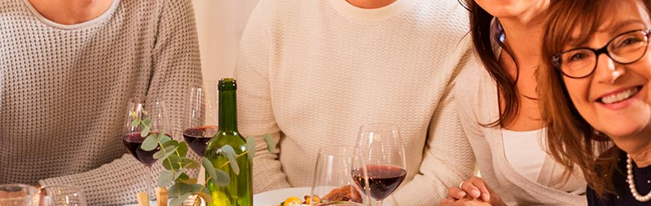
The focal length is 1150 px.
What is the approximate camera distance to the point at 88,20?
262 centimetres

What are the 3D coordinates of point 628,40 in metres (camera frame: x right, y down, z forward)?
(0.43, -0.09, 1.68)

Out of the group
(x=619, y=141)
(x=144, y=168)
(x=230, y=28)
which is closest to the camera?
(x=619, y=141)

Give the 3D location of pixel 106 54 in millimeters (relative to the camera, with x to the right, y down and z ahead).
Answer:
(-508, -112, 2644)

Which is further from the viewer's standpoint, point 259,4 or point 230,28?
point 230,28

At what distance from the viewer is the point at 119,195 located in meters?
2.44

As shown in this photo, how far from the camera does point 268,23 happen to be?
274cm

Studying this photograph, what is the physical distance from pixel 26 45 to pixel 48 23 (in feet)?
0.24

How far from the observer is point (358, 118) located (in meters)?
2.64

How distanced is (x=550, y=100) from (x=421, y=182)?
0.57m

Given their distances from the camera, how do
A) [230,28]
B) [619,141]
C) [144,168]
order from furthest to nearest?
1. [230,28]
2. [144,168]
3. [619,141]

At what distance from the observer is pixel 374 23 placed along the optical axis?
265 cm

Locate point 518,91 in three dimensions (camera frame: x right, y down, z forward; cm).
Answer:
(39, -2, 236)

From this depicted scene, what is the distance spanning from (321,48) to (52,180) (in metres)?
0.69

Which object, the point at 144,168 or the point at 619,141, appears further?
the point at 144,168

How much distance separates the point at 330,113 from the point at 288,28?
0.23 metres

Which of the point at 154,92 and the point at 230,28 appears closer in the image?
the point at 154,92

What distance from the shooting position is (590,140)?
183cm

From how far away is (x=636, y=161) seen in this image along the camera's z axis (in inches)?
69.6

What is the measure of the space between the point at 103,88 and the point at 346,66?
57cm

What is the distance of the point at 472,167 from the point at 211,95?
4.28 ft

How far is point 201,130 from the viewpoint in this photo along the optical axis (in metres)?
1.94

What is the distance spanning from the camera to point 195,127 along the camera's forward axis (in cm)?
197
